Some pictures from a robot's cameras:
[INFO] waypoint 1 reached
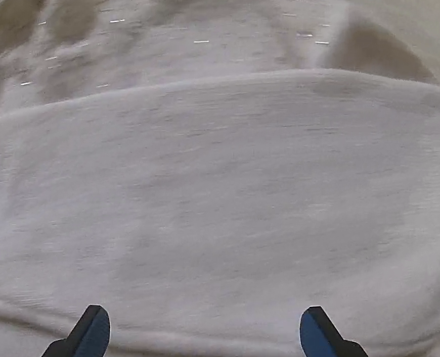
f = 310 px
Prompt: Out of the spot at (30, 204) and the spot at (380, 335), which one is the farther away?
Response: The spot at (30, 204).

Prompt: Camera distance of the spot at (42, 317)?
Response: 14.6 centimeters.

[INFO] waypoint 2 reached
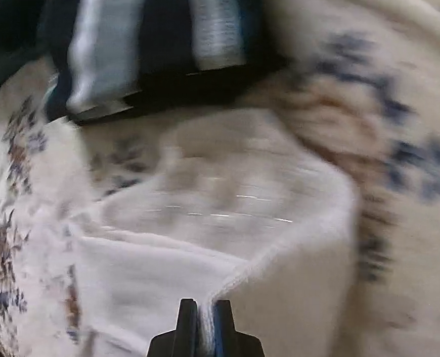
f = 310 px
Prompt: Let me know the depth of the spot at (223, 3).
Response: 24.5 centimeters.

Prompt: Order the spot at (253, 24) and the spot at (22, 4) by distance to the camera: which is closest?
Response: The spot at (253, 24).

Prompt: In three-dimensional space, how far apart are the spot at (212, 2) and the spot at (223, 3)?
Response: 1.0 centimeters.

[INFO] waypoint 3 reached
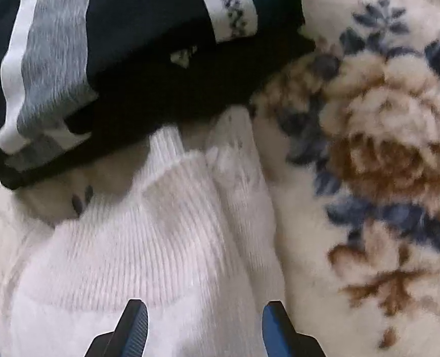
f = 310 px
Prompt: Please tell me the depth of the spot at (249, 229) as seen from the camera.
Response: 17.2 centimeters.

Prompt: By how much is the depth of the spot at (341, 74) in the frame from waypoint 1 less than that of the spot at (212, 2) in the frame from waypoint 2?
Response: 7.7 centimeters.

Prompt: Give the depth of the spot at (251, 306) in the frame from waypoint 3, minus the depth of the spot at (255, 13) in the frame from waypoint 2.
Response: -9.5 centimeters.

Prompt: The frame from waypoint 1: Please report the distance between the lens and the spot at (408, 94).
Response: 16.8 centimeters.

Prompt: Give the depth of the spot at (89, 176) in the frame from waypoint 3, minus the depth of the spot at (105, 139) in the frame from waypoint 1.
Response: 8.8 centimeters.

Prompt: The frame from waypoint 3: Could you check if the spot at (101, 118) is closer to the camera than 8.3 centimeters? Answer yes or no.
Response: No.

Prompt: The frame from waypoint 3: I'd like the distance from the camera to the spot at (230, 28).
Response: 16.2 centimeters.

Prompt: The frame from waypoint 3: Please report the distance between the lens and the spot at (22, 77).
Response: 19.4 centimeters.

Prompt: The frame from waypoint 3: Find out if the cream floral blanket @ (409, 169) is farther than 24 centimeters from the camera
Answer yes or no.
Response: No.

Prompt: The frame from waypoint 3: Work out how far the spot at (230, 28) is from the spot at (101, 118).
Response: 10.4 centimeters.

